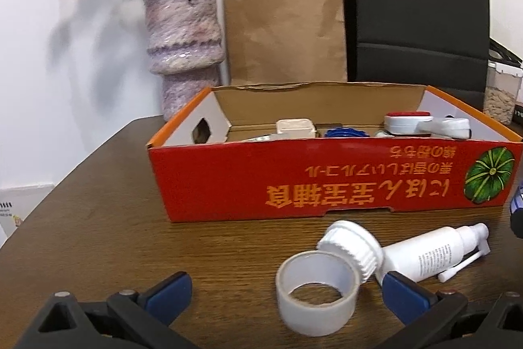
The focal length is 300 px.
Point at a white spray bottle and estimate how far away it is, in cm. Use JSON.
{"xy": [429, 253], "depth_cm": 16.8}
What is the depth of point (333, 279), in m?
0.174
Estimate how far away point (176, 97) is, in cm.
45.4
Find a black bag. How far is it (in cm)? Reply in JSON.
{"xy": [413, 20], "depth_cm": 38.6}
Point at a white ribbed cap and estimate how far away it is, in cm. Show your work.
Location: (349, 245)
Endpoints: (327, 228), (379, 267)
Span in pixels = √((379 - 327)² + (267 - 228)²) = 65 px
Actual span ≈ 3.9 cm
Distance from the camera = focal length × actual span / span in pixels = 300 × 3.9 / 65 = 18.0 cm
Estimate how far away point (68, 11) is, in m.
0.428
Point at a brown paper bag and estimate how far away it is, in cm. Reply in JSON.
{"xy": [285, 24], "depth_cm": 43.4}
